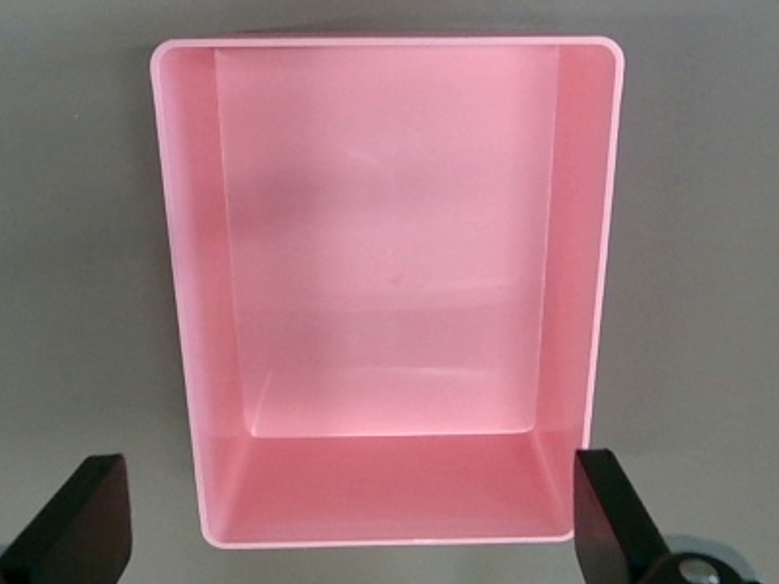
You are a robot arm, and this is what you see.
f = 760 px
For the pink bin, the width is 24.2 centimetres.
